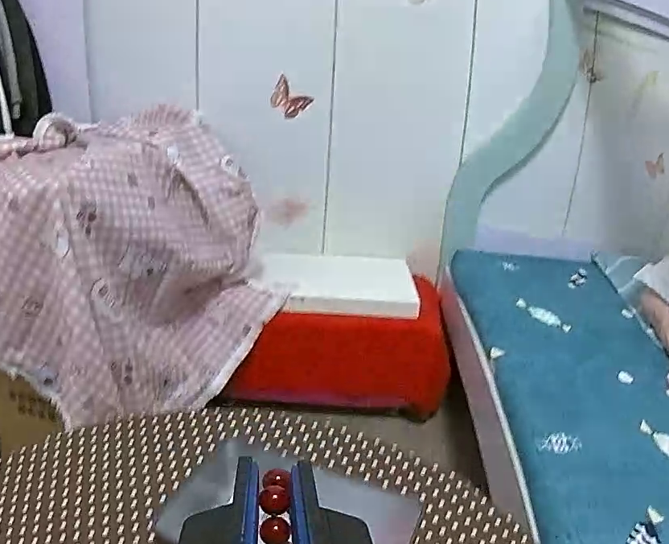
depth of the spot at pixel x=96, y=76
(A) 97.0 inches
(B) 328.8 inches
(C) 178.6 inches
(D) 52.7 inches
(D) 52.7 inches
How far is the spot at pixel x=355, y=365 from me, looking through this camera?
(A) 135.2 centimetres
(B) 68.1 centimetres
(A) 135.2 centimetres
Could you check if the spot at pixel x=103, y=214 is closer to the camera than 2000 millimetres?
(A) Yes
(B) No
(A) Yes
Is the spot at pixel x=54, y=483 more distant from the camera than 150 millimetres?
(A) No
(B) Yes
(B) Yes
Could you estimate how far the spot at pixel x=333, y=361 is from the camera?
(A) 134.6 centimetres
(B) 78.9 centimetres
(A) 134.6 centimetres
